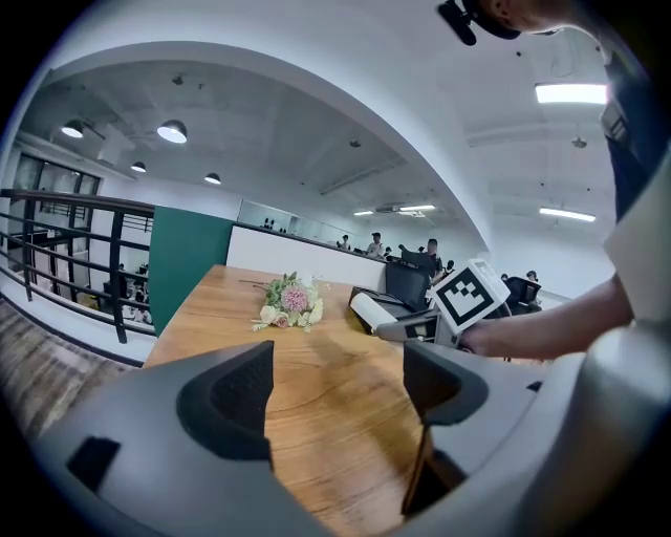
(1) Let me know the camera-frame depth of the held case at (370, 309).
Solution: About 11.6 in.
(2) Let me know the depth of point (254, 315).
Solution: About 14.7 in.
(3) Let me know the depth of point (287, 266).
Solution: About 33.7 in.
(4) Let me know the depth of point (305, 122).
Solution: About 99.6 in.
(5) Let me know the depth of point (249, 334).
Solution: About 11.6 in.
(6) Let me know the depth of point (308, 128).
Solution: About 107.2 in.
